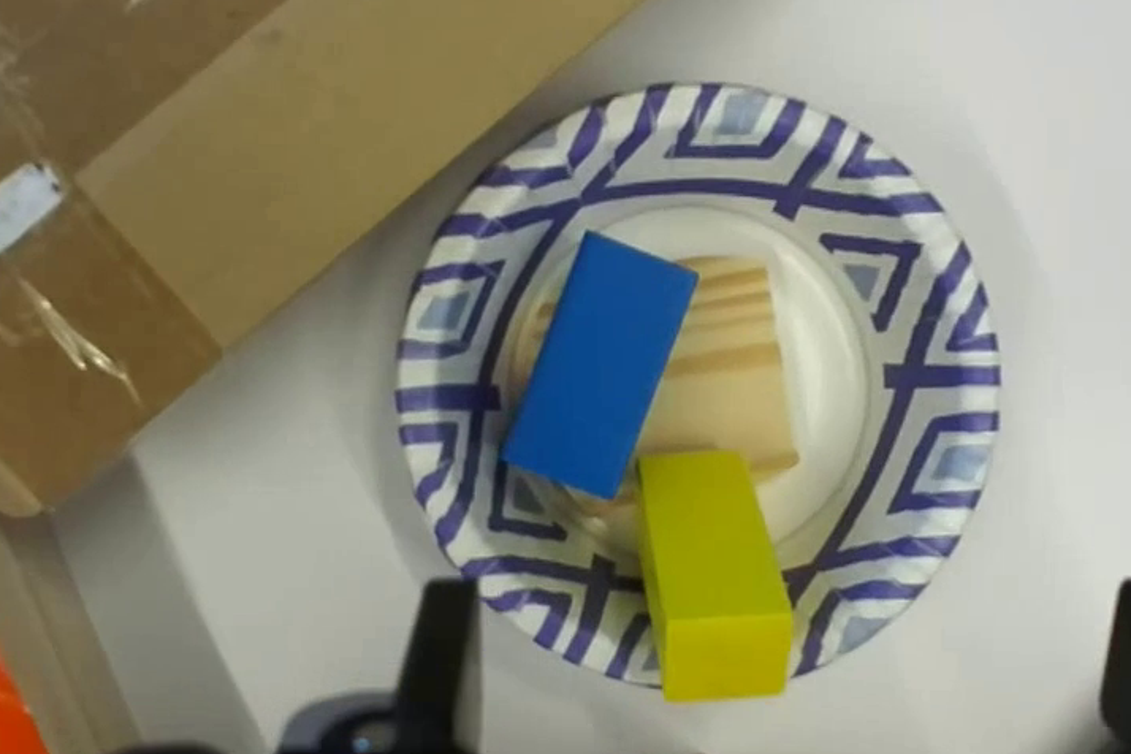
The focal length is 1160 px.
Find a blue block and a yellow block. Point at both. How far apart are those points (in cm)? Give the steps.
Blue block: pixel (602, 365), depth ≈ 28.0 cm
Yellow block: pixel (716, 552), depth ≈ 27.6 cm
Gap across the image ≈ 5.2 cm
Depth gap = 28.0 - 27.6 = 0.4 cm
Total distance = √(gap across the image² + depth gap²) = √(5.2² + 0.4²) = 5.2 cm
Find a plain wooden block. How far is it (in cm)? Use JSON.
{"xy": [732, 374], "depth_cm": 31.0}
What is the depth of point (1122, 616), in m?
0.155
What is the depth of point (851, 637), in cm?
29.2
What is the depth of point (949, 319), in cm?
28.8
